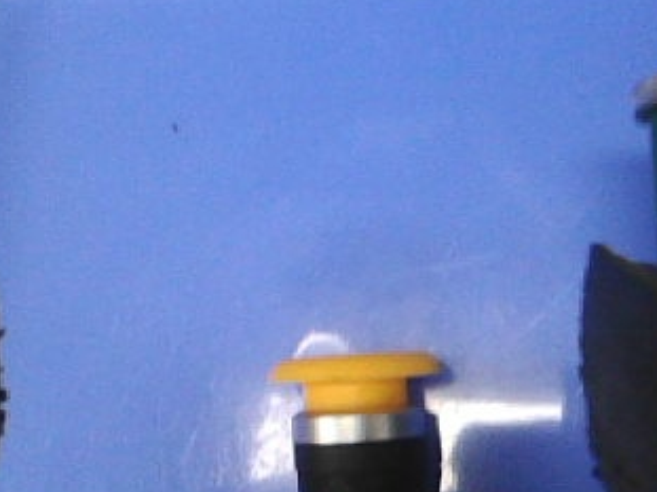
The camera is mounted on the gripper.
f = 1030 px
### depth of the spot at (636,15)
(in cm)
24.7cm

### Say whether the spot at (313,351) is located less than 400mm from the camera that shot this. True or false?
True

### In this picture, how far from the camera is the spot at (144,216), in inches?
10.5in

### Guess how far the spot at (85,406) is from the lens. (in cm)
26.2cm

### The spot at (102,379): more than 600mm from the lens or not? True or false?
False

